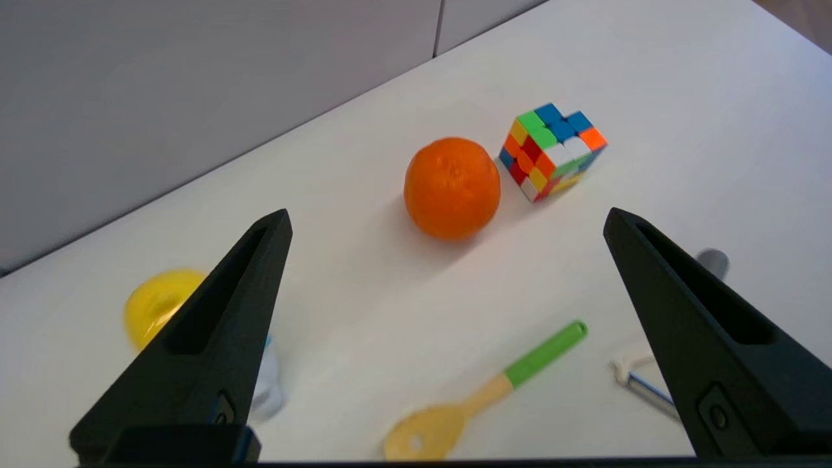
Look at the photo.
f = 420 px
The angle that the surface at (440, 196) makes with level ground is 52°.
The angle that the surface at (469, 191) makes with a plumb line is 46°.
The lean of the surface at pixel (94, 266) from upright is 90°.
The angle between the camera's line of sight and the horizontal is 65°.
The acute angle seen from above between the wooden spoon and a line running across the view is 28°.
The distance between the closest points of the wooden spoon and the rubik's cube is 4.2 inches.
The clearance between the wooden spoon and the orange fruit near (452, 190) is 3.7 inches.
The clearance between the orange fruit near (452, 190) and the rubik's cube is 1.8 inches.
